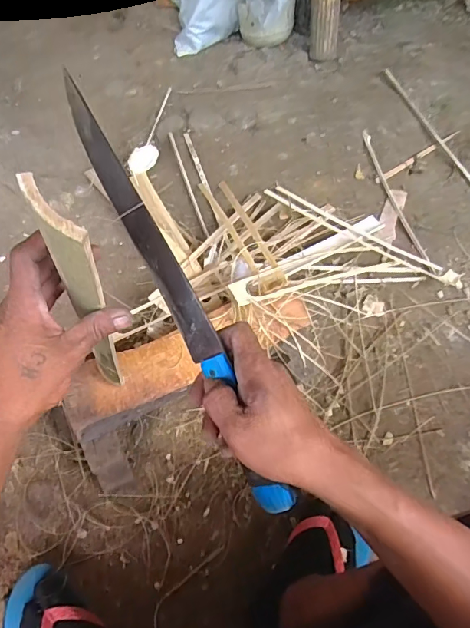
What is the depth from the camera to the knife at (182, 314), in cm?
35.9
